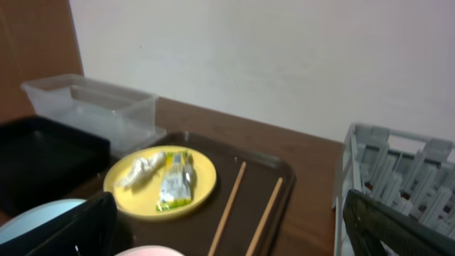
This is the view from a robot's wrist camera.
Question: Is the robot's gripper left of the yellow plate near 136,201 in this frame? Reply YES or NO.
Answer: NO

Question: Is the light-blue bowl near 37,216 to the left of the tool center point of the end effector? Reply YES or NO.
Answer: YES

Question: Would the fingertips end up short of the light-blue bowl near 37,216 if the gripper moved forward exactly 6.8 centimetres? Reply YES or NO.
Answer: YES

Question: Which vertical direction in image space increases the gripper's clearance from the light-blue bowl near 37,216?
Answer: up

Question: Picture the gripper moving 30 centimetres forward the way it points: would its fingertips end up past the yellow plate near 136,201? Reply YES or NO.
Answer: YES

